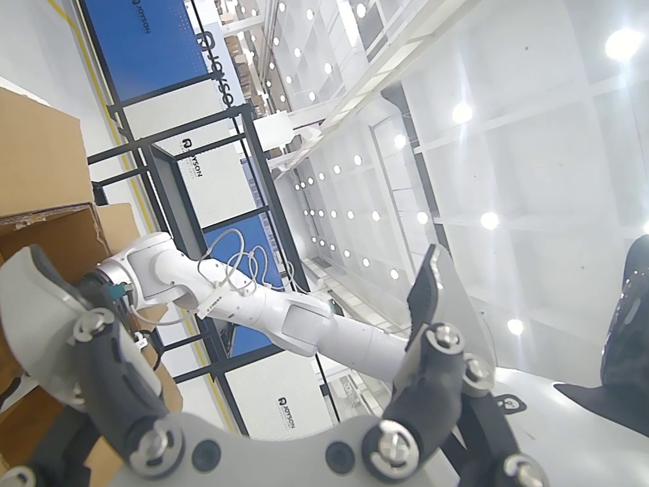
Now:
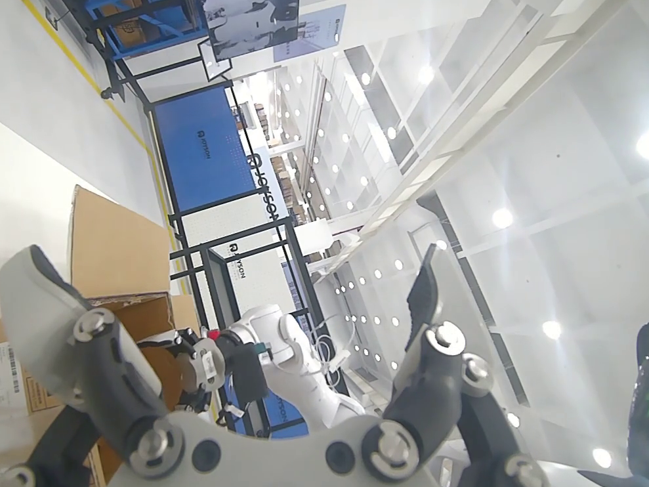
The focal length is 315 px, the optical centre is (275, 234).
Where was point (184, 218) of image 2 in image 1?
[126, 110]
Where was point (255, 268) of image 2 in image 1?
[213, 165]
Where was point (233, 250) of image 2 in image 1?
[187, 146]
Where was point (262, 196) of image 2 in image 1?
[217, 83]
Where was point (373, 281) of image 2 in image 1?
[332, 176]
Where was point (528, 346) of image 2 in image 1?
[466, 236]
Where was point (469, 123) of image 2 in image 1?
[445, 2]
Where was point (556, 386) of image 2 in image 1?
[485, 270]
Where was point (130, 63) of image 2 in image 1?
out of view
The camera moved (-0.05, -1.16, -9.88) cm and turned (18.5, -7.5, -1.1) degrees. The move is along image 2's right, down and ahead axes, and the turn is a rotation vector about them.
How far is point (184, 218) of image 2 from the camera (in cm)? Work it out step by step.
Same point in image 1: (126, 110)
Lens distortion: small
With the camera's turn undone = (126, 110) rotated by (-18.5, 7.5, 1.1) degrees = (183, 219)
Parallax in x = 183 - 184 = -1 px, too small to triangulate
Estimated depth ≈ 361.2 cm
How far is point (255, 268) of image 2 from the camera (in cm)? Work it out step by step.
Same point in image 1: (213, 165)
Lens distortion: small
With the camera's turn undone = (213, 165) rotated by (-18.5, 7.5, 1.1) degrees = (256, 268)
Parallax in x = 256 - 255 = 1 px, too small to triangulate
Estimated depth ≈ 341.6 cm
